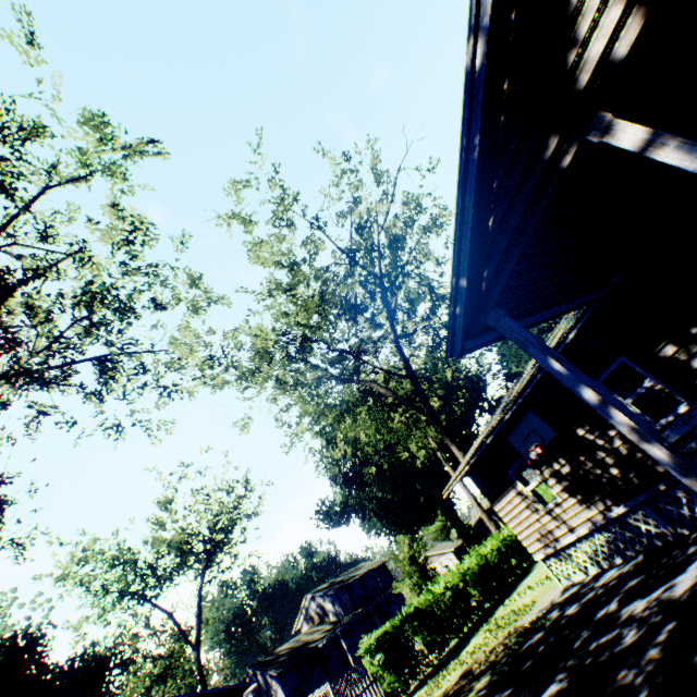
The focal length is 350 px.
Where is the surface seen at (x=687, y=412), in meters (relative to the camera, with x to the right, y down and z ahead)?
(4.18, 0.79, 4.30)

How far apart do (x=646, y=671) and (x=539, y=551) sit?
8.32 meters

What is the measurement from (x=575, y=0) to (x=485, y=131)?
124 cm

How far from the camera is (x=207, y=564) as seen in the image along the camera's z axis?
144 feet

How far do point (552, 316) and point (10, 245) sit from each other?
49.2 ft

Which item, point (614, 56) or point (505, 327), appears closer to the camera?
point (614, 56)

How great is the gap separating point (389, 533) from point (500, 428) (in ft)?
143

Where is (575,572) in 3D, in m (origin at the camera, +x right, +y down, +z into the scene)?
(8.00, 7.89, 12.28)

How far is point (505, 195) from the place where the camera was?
14.8 feet

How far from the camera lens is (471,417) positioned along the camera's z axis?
56000 millimetres

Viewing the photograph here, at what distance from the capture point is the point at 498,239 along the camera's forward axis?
188 inches

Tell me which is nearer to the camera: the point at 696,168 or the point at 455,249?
the point at 696,168

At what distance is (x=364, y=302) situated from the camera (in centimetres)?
1997

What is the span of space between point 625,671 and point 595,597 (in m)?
4.43

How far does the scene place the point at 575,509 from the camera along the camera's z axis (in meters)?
10.6

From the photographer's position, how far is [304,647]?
125 ft

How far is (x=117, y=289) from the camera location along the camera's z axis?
11.6m

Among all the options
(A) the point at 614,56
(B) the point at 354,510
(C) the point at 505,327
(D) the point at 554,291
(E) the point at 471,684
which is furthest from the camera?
(B) the point at 354,510

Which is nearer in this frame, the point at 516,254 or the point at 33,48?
the point at 516,254

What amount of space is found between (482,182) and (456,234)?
0.72 m

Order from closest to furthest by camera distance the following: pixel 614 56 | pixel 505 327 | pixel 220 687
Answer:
pixel 614 56
pixel 505 327
pixel 220 687

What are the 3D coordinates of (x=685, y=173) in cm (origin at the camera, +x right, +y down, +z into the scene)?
(540, -280, 558)

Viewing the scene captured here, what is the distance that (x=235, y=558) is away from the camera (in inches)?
1791
